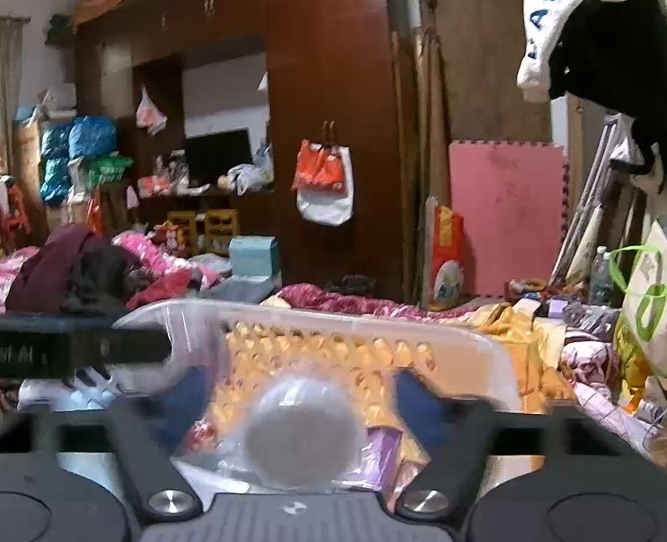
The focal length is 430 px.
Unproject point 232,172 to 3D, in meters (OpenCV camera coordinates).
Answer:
(-0.662, -0.651, 2.755)

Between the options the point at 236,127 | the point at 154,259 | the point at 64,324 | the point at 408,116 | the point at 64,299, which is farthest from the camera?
the point at 236,127

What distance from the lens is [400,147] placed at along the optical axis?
222.7cm

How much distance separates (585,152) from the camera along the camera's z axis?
7.230ft

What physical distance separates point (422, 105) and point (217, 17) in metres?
1.41

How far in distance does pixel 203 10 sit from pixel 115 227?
1.64 m

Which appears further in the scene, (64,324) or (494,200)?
(494,200)

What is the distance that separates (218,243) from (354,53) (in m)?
1.48

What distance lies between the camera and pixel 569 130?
7.443 feet

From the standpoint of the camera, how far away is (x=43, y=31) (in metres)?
2.82

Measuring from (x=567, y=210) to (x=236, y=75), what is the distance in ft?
8.04

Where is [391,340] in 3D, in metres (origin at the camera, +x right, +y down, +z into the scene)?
(0.042, 0.050, 0.310)

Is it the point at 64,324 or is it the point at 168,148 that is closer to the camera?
the point at 64,324

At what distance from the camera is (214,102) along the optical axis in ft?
10.07

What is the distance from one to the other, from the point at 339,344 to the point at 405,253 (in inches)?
83.64

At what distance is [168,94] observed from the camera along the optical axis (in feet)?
9.97

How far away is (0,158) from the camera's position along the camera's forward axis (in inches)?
106.96

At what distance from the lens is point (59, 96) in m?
2.91

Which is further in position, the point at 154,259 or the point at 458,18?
the point at 458,18

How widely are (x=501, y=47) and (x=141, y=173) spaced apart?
2647 millimetres

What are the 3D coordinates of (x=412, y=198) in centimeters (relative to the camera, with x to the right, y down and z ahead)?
(44.7, -41.1, 240.7)

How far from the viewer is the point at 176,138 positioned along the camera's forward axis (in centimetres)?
315.3

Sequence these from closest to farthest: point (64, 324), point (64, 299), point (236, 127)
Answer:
point (64, 324) < point (64, 299) < point (236, 127)
